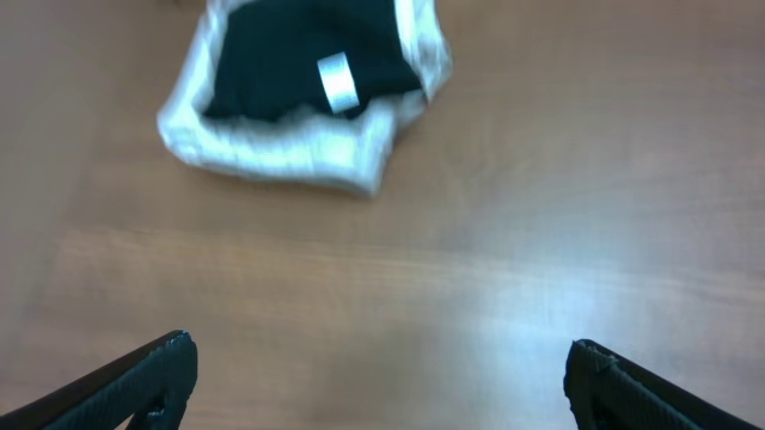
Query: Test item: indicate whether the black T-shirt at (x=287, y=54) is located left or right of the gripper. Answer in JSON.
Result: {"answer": "left"}
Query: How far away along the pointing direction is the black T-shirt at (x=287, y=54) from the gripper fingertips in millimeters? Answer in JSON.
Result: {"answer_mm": 305}
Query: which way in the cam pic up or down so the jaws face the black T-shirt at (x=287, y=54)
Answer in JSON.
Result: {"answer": "up"}
